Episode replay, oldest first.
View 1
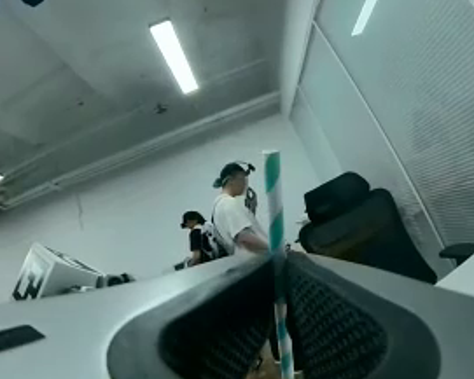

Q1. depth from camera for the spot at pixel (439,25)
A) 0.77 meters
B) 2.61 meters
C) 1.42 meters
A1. A) 0.77 meters

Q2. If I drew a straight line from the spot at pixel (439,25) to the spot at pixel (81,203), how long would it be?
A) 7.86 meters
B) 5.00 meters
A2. B) 5.00 meters

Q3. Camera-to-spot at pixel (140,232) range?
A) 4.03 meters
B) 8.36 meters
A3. A) 4.03 meters

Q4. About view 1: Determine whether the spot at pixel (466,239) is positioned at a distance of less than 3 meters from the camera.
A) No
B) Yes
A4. B) Yes

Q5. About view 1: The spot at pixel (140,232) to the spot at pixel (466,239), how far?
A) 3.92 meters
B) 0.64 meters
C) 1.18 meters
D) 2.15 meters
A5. A) 3.92 meters

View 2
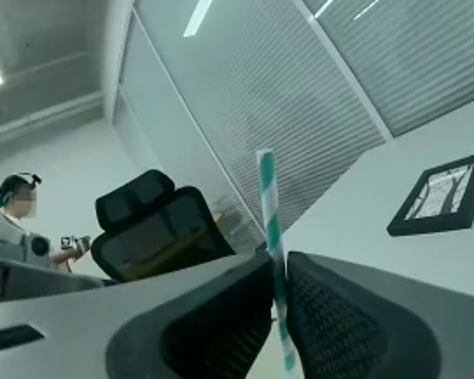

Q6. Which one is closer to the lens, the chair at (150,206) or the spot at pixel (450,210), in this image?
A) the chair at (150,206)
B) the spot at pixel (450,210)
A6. B) the spot at pixel (450,210)

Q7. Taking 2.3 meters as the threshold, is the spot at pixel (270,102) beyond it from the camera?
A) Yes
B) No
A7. B) No

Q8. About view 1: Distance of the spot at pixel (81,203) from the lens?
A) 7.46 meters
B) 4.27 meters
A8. B) 4.27 meters

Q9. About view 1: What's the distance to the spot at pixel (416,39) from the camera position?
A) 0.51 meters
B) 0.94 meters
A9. B) 0.94 meters

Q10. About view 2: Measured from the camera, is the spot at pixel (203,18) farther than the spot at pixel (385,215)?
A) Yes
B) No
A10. A) Yes

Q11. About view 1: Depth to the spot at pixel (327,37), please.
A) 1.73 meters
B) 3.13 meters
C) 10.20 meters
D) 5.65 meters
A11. A) 1.73 meters

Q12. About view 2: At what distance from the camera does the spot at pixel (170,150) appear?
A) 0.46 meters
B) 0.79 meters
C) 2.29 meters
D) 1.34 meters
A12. C) 2.29 meters

